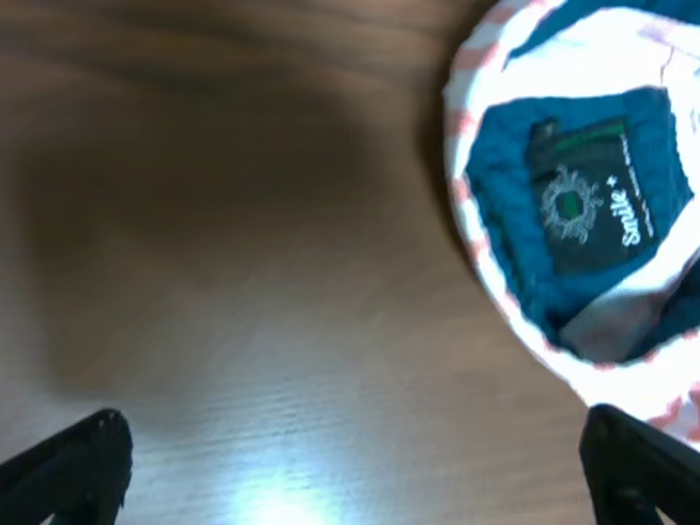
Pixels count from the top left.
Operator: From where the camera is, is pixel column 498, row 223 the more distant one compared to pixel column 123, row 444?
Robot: Yes.
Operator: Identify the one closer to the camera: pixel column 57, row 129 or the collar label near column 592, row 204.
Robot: Pixel column 57, row 129.
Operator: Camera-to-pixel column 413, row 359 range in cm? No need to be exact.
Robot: 18 centimetres.
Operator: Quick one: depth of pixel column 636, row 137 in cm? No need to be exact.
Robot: 20 centimetres.
